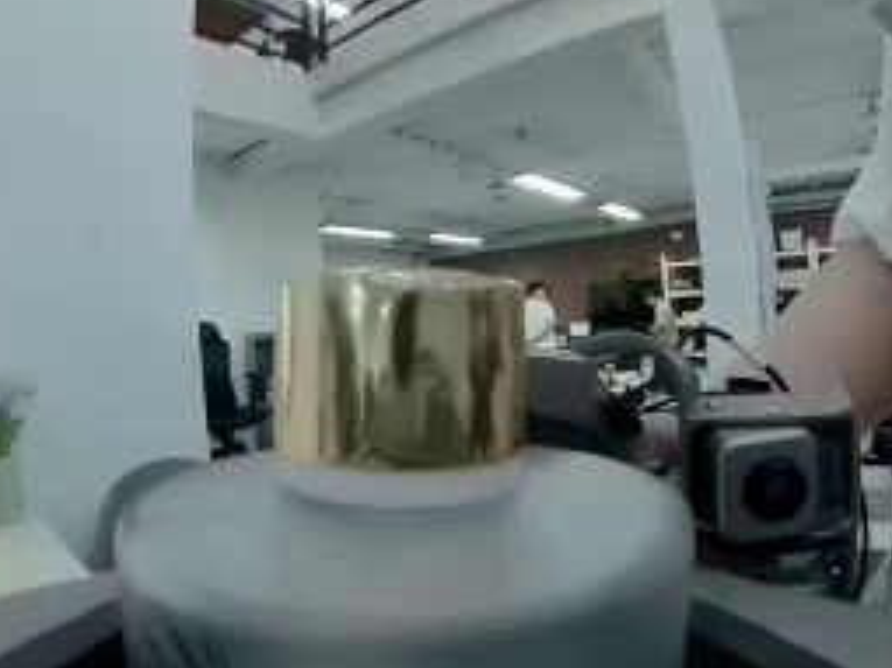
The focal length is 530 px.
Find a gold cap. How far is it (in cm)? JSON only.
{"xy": [397, 365], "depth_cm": 6.7}
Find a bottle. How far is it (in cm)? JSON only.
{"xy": [407, 634], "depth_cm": 5.0}
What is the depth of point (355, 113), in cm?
332.9
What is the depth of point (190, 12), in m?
1.197
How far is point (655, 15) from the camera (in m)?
1.997
